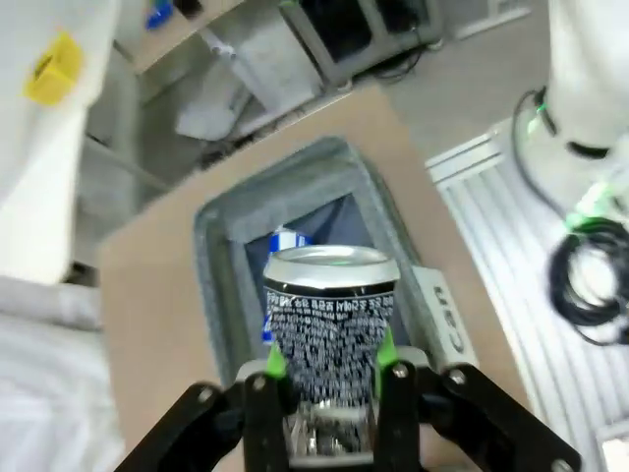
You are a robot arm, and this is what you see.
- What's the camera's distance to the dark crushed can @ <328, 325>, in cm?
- I'd say 11 centimeters.
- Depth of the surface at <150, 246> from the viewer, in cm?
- Maybe 54 centimeters.
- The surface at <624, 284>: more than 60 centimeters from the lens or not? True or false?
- false
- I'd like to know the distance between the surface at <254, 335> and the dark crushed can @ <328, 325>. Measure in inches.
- approx 13 inches
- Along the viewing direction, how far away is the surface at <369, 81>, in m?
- It's about 1.52 meters away.
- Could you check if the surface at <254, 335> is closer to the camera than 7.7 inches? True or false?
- false
